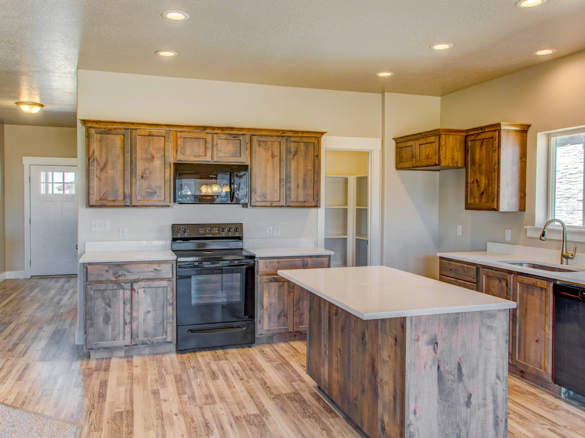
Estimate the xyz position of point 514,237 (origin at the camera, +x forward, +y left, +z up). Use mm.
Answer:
(4224, -2042, -171)

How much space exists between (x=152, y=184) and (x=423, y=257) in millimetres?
3075

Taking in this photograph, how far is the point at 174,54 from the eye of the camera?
382 centimetres

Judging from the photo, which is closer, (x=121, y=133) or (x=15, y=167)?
(x=121, y=133)

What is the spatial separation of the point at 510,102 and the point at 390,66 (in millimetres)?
1223

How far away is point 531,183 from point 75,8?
3.76m

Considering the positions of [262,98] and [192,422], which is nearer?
[192,422]

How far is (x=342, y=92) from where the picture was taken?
16.8 feet

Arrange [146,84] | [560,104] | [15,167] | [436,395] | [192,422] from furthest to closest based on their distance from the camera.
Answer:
[15,167]
[146,84]
[560,104]
[192,422]
[436,395]

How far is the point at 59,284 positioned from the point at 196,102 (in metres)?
4.57

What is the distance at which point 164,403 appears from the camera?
3.12 meters

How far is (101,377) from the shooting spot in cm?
359

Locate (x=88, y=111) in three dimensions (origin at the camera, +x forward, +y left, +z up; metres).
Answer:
(4.40, 1.90, 1.01)

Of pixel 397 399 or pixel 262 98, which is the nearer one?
pixel 397 399

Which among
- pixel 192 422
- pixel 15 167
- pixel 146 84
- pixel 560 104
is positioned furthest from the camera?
pixel 15 167

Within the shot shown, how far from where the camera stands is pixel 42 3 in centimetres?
284

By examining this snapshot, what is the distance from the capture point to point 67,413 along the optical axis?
9.68ft

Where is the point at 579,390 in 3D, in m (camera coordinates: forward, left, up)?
(2.97, -1.86, -1.11)

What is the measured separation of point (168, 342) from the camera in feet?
13.5

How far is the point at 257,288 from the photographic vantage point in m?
4.36

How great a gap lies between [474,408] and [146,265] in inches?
112

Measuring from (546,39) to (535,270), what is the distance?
168 cm

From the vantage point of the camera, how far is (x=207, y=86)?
470 centimetres
